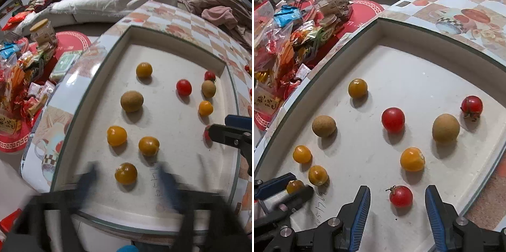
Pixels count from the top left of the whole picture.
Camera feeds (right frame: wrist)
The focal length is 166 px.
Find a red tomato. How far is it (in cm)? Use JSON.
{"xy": [401, 195], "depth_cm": 13.8}
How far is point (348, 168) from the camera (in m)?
0.167
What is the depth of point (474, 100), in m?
0.139
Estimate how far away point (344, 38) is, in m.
0.416
